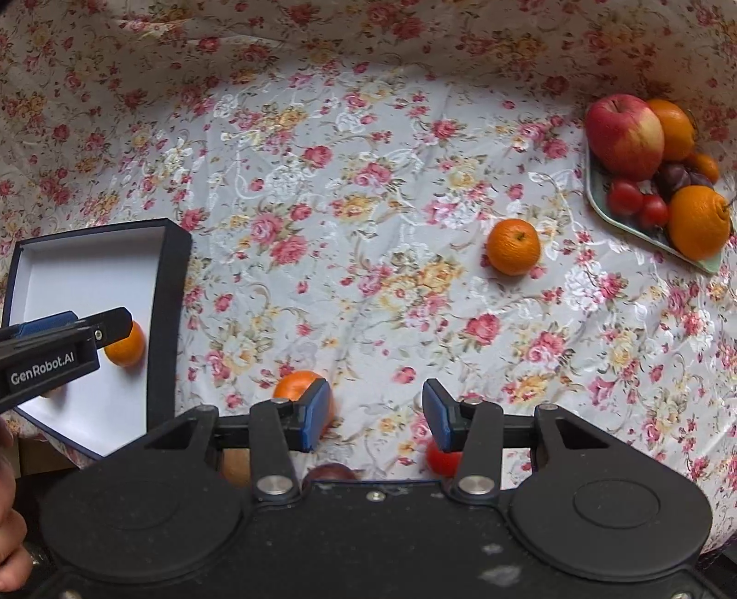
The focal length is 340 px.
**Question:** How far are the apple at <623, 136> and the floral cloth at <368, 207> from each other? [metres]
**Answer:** Looks like 0.220 metres.

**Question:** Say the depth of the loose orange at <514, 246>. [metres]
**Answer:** 0.220 metres, roughly.

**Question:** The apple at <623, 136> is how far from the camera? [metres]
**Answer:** It's 0.196 metres away.

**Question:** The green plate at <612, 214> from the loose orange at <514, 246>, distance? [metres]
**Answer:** Close to 0.120 metres.

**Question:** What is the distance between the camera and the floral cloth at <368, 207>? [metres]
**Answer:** About 0.265 metres from the camera.

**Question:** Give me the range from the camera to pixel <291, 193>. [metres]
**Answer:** Depth: 0.273 metres.

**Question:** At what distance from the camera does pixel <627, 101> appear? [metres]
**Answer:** It's roughly 0.194 metres from the lens.

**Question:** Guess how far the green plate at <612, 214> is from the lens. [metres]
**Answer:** I'd estimate 0.242 metres.

